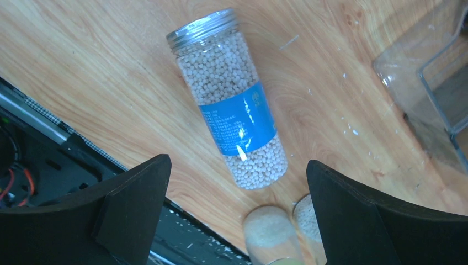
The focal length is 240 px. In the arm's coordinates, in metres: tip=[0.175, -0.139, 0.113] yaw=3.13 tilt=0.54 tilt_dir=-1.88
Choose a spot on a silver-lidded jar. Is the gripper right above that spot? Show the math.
Silver-lidded jar: pixel (207, 43)
Going straight down, the gripper lands at: (227, 136)
Error right in the image ≈ -0.015 m
Error up in the image ≈ 0.071 m
Image right, in the arm's axes = (cos(yaw), sin(yaw)) = (cos(3.13), sin(3.13)) = (-1.000, 0.012)
Image up, in the arm's axes = (-sin(yaw), cos(yaw)) = (-0.012, -1.000)
Move = error right × image right + error up × image up = -0.015 × (-1.000, 0.012) + 0.071 × (-0.012, -1.000) = (0.014, -0.071) m
New position = tip + move = (0.175, -0.139) + (0.014, -0.071) = (0.189, -0.210) m
Length of the move = √(0.014² + (-0.071)²) = 0.072 m
Lined up (within 0.02 m)? 0.072 ≥ 0.02, so no
